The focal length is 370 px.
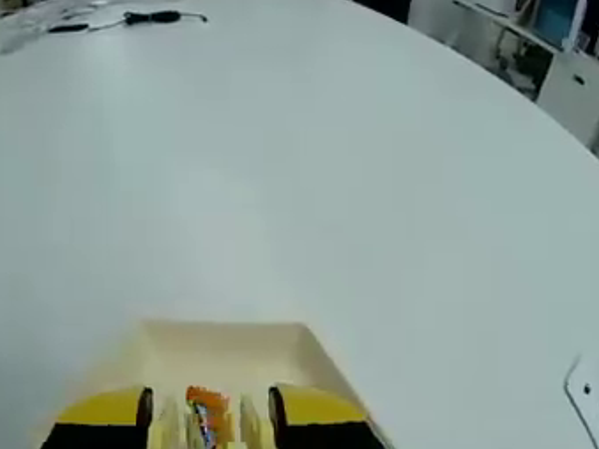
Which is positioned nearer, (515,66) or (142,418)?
(142,418)

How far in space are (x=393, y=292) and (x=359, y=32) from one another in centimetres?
75.7

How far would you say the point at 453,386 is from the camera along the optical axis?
0.271 meters

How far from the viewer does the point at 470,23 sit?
2268 millimetres

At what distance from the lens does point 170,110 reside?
48.0cm

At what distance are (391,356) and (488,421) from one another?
0.358 ft

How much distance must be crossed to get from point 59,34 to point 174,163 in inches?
26.83

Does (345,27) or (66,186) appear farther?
(345,27)

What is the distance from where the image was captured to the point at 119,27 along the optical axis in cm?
73.9

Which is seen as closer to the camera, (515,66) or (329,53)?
(329,53)

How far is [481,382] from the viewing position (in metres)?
0.276

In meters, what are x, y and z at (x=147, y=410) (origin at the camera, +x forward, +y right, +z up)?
(0.082, -0.037, -0.049)

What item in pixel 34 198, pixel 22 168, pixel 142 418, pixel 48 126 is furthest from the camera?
pixel 48 126

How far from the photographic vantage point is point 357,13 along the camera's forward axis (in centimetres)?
101.3

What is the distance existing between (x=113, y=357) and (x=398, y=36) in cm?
97.8

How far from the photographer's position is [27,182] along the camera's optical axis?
0.348m

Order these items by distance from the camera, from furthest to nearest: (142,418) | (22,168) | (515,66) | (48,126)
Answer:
1. (515,66)
2. (48,126)
3. (22,168)
4. (142,418)

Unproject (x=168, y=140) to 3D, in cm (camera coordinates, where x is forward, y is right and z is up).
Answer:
(43.1, -15.8, 10.5)

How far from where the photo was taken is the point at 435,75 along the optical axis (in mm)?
722

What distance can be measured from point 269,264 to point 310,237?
2.03 inches

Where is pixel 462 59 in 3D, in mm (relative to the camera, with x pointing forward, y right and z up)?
(861, 454, 425)

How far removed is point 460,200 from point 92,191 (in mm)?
430

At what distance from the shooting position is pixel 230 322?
0.247 metres
